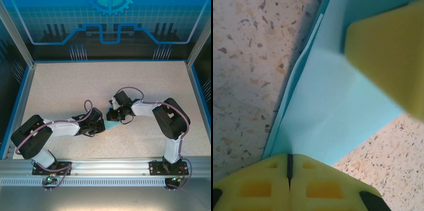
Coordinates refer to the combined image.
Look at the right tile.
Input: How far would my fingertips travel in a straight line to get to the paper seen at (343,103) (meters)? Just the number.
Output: 0.039
